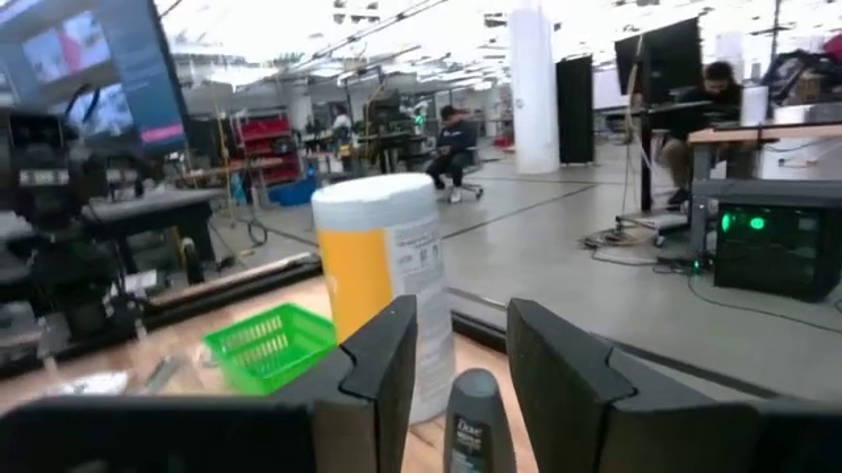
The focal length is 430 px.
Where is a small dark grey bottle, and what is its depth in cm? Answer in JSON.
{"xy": [478, 435], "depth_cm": 25.1}
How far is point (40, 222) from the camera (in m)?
0.535
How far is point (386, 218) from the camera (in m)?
0.330
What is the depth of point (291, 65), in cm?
566.6
